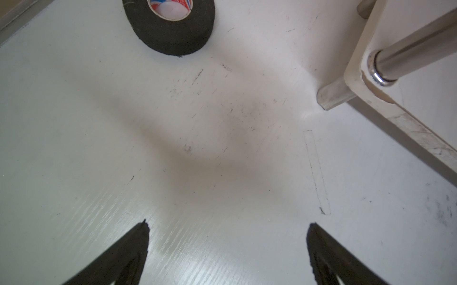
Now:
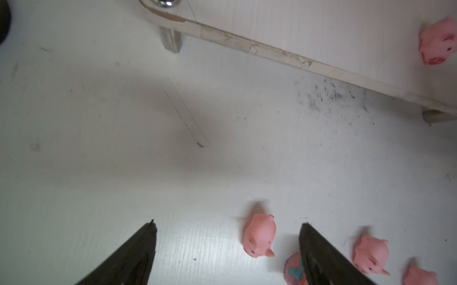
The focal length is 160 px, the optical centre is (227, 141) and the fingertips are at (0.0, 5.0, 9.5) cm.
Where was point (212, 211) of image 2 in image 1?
out of view
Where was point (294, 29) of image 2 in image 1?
out of view
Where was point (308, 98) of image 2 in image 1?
[437, 207]
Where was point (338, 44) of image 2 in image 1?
out of view
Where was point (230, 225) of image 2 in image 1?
out of view
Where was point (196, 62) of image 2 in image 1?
[340, 125]
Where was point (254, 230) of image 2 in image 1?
out of view
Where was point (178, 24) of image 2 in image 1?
[379, 101]
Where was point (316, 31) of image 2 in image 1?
out of view
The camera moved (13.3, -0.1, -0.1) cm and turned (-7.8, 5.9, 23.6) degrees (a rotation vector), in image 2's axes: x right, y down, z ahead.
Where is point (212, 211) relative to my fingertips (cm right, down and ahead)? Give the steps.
In image 1: out of view, so can't triangulate
Estimated depth ≈ 18.7 cm
Right of the camera ≈ -1.8 cm
Down from the camera ≈ 7.6 cm
Offset = (right, down, depth) - fingertips = (-1.8, 7.6, 18.7) - (0.0, 5.0, 9.5) = (-1.8, 2.6, 9.2) cm
Would closing now pinch that exact spot? no
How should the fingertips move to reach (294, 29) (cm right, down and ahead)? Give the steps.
In image 1: out of view, so can't triangulate
Estimated depth ≈ 16.2 cm
Right of the camera ≈ 6.8 cm
Down from the camera ≈ -10.7 cm
Offset = (right, down, depth) - fingertips = (6.8, -10.7, 16.2) - (0.0, 5.0, 9.5) = (6.8, -15.7, 6.7) cm
Would closing now pinch that exact spot? no
